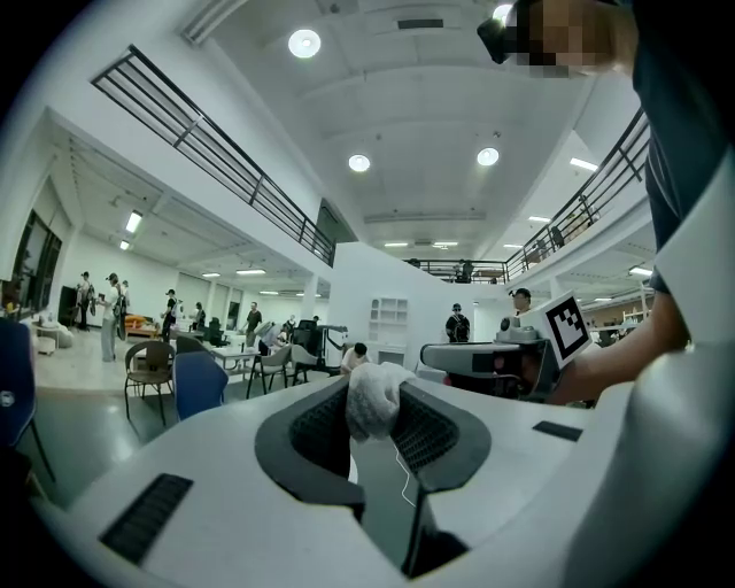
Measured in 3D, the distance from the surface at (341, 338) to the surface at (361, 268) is 8.2 ft.
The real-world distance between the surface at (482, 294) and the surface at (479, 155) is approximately 16.1 ft.
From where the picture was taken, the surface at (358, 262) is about 19.0 ft away.
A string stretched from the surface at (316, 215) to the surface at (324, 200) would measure 6.0 ft.
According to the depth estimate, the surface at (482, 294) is 20.2 ft from the camera.
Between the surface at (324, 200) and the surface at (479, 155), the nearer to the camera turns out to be the surface at (479, 155).
